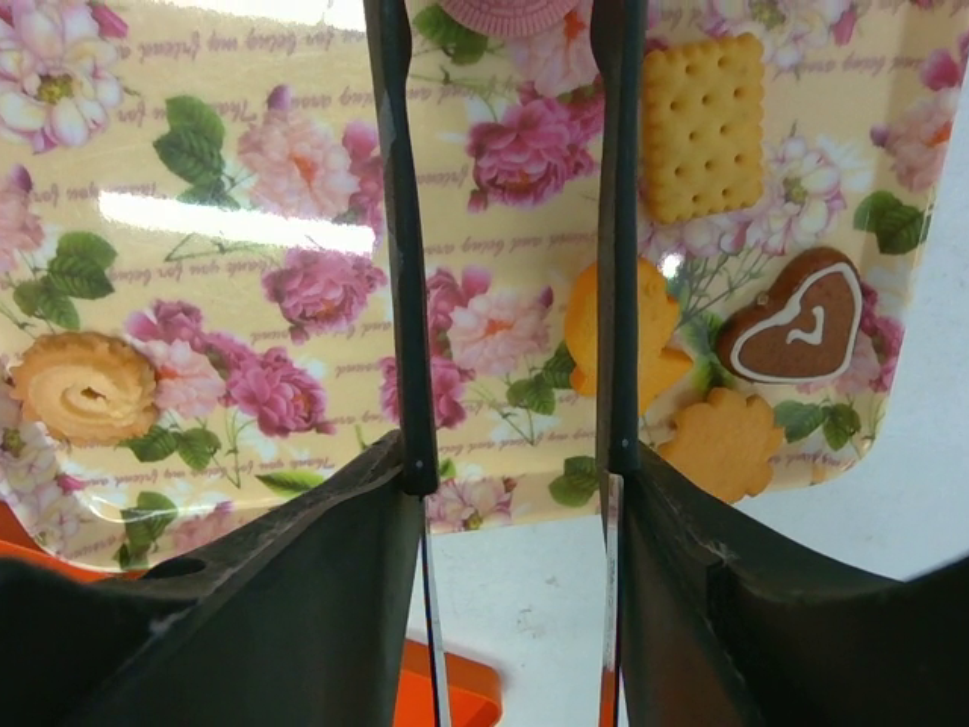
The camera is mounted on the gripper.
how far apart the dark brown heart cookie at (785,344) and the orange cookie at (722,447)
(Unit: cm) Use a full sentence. Measured point to point, the dark brown heart cookie at (785,344) and the orange cookie at (722,447) are 4.1 cm apart.
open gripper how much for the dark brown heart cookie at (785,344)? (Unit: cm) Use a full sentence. To grasp the dark brown heart cookie at (785,344), the gripper must open about 4.6 cm.
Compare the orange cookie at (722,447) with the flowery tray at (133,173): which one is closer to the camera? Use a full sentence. From the camera's viewpoint, the closer of the orange cookie at (722,447) and the flowery tray at (133,173) is the flowery tray.
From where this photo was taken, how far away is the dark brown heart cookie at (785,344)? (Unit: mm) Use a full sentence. The distance between the lens and the dark brown heart cookie at (785,344) is 215 mm.
